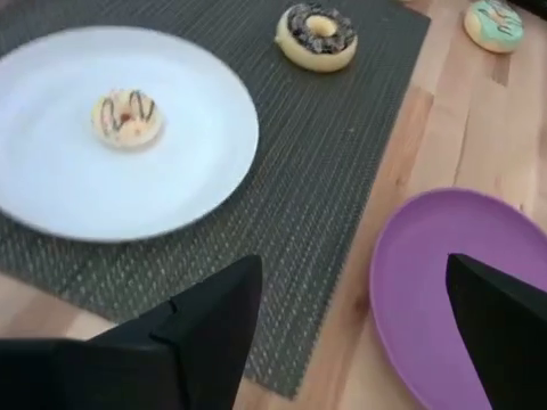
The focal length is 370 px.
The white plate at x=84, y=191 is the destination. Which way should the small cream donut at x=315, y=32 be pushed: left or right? Left.
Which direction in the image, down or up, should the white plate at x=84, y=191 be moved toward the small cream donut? Up.
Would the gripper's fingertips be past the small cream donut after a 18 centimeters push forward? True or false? False.
